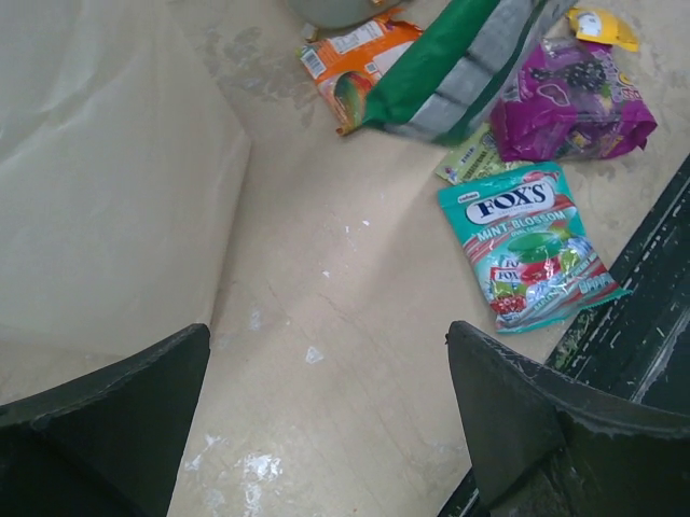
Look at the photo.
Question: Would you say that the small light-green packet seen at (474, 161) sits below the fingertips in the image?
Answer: No.

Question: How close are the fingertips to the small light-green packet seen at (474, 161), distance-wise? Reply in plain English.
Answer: Approximately 38.3 cm.

